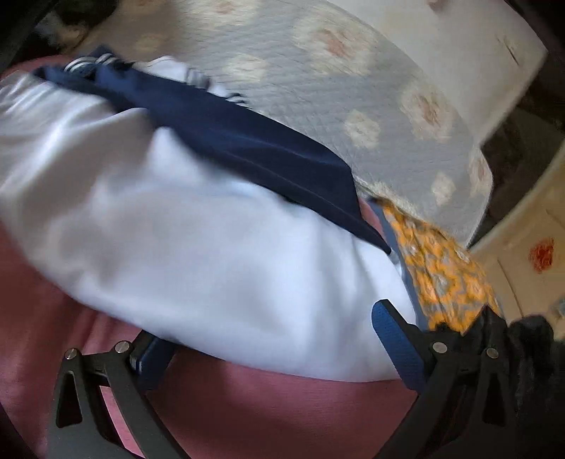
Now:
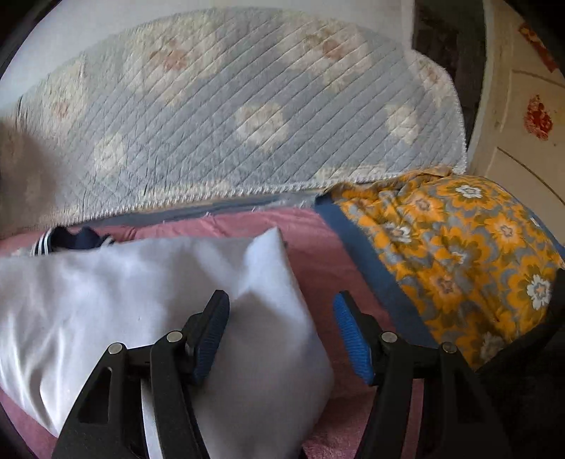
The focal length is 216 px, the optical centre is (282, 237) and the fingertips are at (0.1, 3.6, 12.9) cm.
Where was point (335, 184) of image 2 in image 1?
[383, 197]
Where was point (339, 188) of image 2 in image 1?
[385, 201]
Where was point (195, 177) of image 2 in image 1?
[303, 131]
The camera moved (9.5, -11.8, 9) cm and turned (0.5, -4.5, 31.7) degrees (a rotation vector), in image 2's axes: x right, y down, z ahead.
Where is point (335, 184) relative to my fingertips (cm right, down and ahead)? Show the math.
Same point in image 1: (383, 197)
Lens distortion: too large to triangulate
Depth ≈ 34.6 cm
Right of the camera ≈ 8.9 cm
Down from the camera ≈ -8.8 cm
Offset = (right, down, depth) - fingertips = (8.9, -8.8, 34.6) - (0.1, 3.6, 12.9) = (8.8, -12.4, 21.7) cm
If I closed now, would that point be between the fingertips? no
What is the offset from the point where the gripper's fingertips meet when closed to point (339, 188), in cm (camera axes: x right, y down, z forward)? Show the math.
Same point in image 1: (385, 201)
Lens distortion: too large to triangulate
Depth ≈ 35.2 cm
Right of the camera ≈ 9.7 cm
Down from the camera ≈ -8.3 cm
Offset = (right, down, depth) - fingertips = (9.7, -8.3, 35.2) - (0.1, 3.6, 12.9) = (9.6, -11.9, 22.3) cm
If I closed now, would that point be between the fingertips? no
